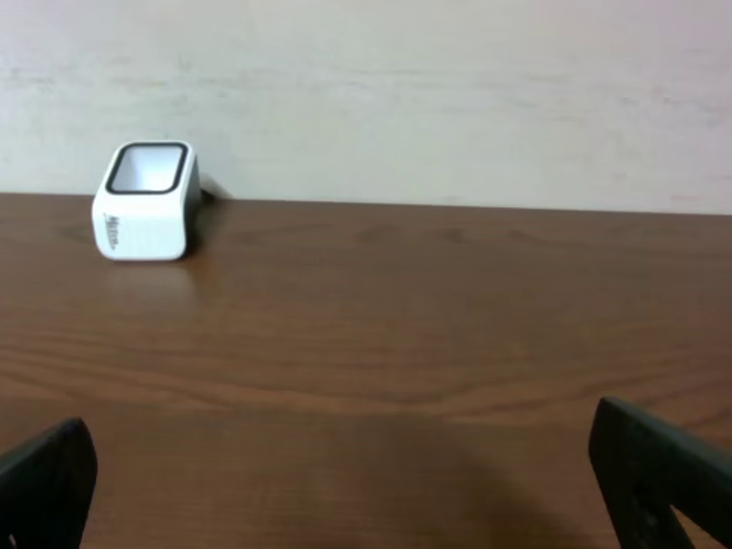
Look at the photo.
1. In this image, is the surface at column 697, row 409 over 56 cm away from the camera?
No
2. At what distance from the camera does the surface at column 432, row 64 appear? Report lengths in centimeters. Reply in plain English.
The distance from the camera to the surface at column 432, row 64 is 53.2 cm.
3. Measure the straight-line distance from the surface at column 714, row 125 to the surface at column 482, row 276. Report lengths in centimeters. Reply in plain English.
The distance separating the surface at column 714, row 125 and the surface at column 482, row 276 is roughly 33.0 cm.
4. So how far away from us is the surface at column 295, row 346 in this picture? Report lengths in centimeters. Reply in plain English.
From the lens, the surface at column 295, row 346 is about 37.4 cm away.
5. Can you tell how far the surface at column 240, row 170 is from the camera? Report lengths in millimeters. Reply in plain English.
The range from the camera to the surface at column 240, row 170 is 593 mm.
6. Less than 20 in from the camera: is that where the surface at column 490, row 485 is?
Yes
